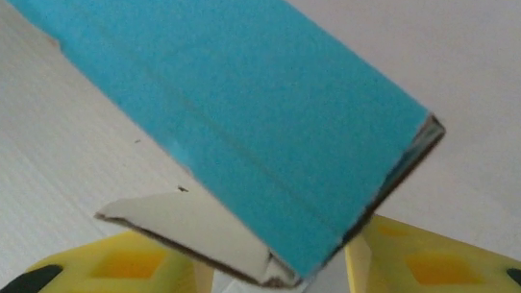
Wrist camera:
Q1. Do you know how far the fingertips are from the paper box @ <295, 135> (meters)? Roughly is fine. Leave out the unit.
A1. 0.05

